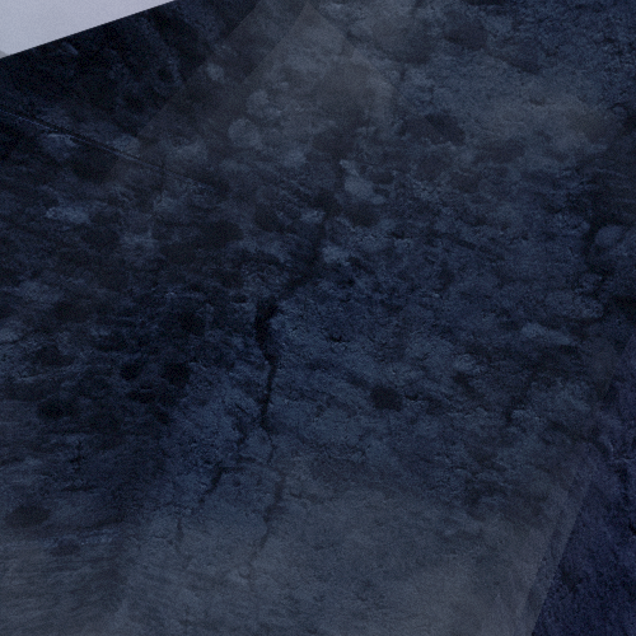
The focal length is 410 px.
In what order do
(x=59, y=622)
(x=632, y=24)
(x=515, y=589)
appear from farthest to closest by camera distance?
(x=59, y=622), (x=515, y=589), (x=632, y=24)

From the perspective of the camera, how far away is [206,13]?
1963mm

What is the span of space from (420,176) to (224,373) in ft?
5.55

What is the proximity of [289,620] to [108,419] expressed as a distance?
1.84m

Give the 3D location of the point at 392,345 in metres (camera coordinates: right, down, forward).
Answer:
(0.45, 0.16, 2.49)

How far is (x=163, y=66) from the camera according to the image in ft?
6.49

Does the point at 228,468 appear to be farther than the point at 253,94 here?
Yes

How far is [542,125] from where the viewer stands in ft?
7.24

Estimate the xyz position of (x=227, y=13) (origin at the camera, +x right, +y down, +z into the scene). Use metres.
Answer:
(-0.47, -1.57, 2.01)

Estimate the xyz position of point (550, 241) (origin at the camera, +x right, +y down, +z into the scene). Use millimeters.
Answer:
(1285, -433, 2300)

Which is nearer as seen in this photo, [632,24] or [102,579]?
[632,24]

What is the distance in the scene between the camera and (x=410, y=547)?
8.82 feet

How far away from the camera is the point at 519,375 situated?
244cm

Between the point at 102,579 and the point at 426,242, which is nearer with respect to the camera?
the point at 426,242

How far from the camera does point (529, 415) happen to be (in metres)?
2.47

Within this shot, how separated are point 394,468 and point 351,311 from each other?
1.03 m

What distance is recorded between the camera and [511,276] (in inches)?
92.6

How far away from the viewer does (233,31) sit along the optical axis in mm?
2058

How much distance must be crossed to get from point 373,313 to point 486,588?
6.12 feet

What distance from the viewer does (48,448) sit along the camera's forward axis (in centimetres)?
244

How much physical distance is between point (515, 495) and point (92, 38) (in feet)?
11.0

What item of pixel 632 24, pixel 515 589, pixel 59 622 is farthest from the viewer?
pixel 59 622

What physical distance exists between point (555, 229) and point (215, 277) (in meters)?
1.98
